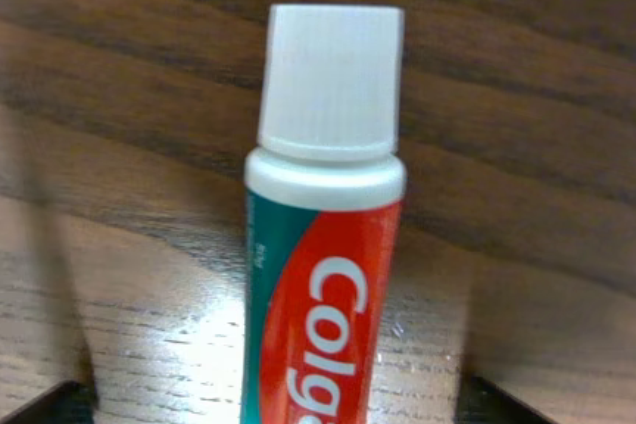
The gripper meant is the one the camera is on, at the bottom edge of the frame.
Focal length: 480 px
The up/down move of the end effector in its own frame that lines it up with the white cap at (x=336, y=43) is 7 centimetres up.
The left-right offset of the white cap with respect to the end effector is 1 centimetre to the right.
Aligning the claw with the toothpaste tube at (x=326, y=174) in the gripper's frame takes 1 centimetre to the right and 5 centimetres up.
